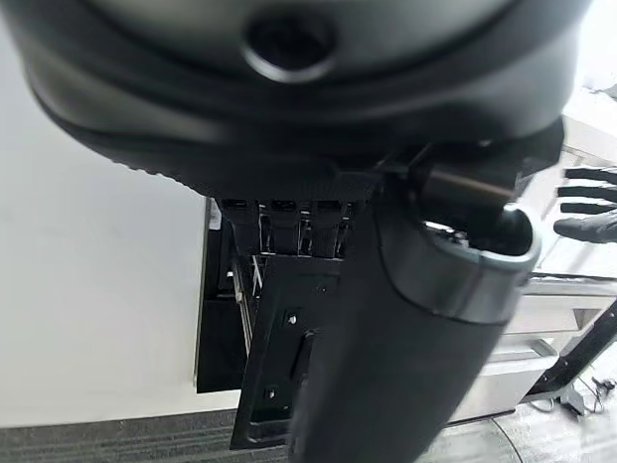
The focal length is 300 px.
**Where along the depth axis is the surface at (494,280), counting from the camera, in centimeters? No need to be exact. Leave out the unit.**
6

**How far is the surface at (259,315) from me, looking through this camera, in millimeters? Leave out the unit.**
276

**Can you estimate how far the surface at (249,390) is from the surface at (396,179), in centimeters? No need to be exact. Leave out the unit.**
33

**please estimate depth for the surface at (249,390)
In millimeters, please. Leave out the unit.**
325

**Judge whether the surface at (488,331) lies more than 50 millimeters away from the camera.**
yep

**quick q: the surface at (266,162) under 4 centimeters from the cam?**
nope

